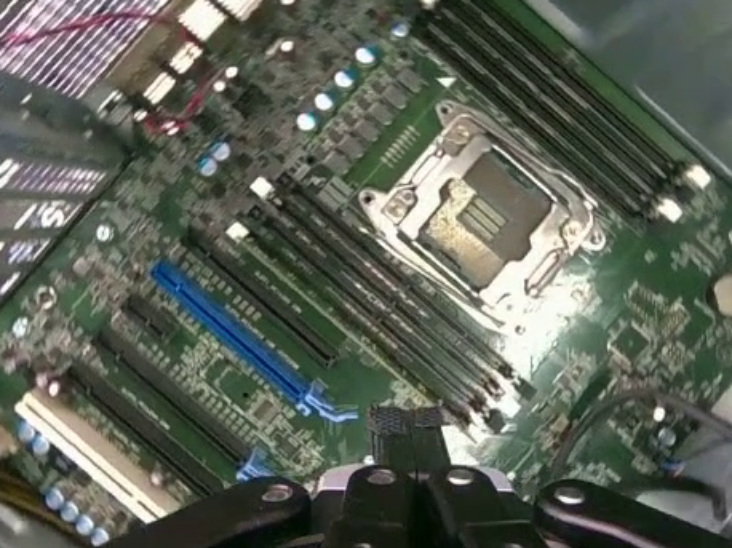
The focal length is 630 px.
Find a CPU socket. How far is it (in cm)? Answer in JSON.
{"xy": [481, 216], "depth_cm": 29.6}
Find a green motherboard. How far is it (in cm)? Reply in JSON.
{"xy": [354, 80], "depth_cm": 29.6}
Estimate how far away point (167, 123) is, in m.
0.295
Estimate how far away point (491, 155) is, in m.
0.296
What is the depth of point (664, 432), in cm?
29.5
